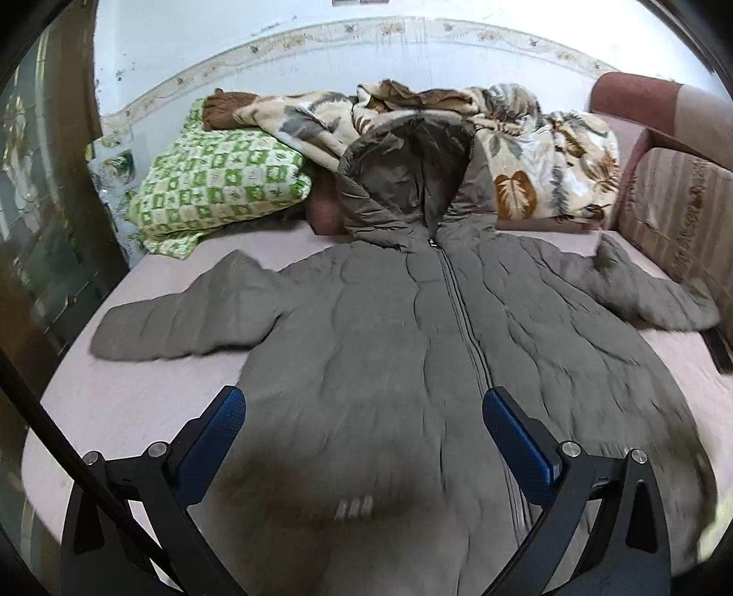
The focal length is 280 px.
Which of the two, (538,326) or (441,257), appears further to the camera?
(441,257)

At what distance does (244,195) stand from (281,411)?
452mm

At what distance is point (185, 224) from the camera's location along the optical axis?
56.1 centimetres

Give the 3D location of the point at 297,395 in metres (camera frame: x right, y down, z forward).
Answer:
(-0.063, 0.084, 0.252)

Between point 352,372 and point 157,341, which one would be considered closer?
point 352,372

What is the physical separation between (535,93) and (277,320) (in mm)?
1017

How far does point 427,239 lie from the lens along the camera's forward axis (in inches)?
19.61

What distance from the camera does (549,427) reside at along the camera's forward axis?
17.6 cm

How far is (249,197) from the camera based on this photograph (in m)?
0.512

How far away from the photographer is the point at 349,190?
0.444m

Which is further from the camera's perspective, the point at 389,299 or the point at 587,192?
the point at 587,192

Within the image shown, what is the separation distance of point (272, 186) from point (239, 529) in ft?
1.775

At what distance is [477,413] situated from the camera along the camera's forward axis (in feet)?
0.688

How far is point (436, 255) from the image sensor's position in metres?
0.435

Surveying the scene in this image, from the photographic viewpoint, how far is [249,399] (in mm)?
252

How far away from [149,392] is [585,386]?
538 mm

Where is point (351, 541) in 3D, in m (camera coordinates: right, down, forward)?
(-0.009, 0.158, 0.141)

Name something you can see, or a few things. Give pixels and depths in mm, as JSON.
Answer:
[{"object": "leaf-print blanket", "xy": [550, 156], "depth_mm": 478}, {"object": "green checked pillow", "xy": [216, 188], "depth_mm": 505}, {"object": "bed", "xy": [151, 394], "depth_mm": 307}, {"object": "grey padded jacket", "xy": [394, 349], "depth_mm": 283}]
